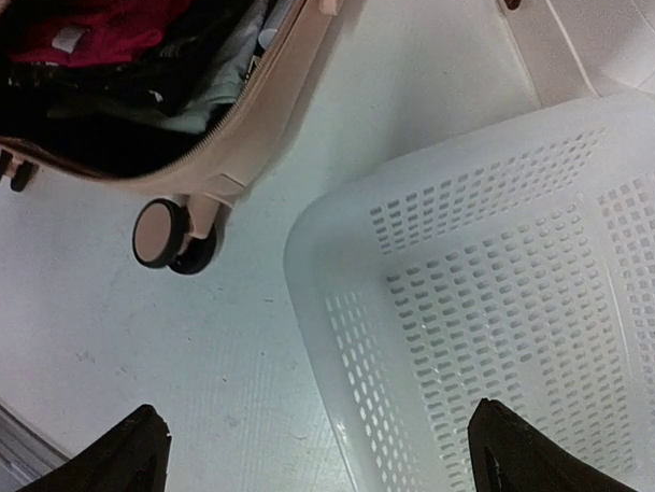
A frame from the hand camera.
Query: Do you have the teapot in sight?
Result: nope
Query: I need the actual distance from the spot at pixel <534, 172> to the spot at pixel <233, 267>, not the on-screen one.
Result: 23.7 cm
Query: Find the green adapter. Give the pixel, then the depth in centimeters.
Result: green adapter not found
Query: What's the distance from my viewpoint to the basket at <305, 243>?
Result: 18.7 cm
